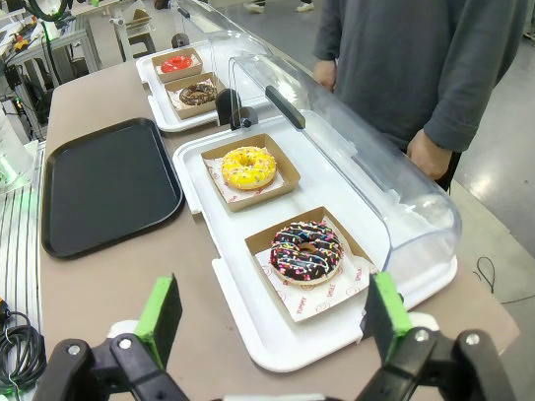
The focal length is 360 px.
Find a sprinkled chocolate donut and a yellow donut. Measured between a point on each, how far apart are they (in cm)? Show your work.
Sprinkled chocolate donut: pixel (305, 252), depth ≈ 44.5 cm
Yellow donut: pixel (249, 167), depth ≈ 59.0 cm
Gap in the image plane ≈ 13.5 cm
Depth gap = 59.0 − 44.5 = 14.5 cm
Distance = √(gap in the image plane² + depth gap²) = √(13.5² + 14.5²) = 19.8 cm
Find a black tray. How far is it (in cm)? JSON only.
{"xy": [113, 188], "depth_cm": 62.4}
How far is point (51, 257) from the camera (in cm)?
50.8
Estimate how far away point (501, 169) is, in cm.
173.0
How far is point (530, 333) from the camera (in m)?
1.01
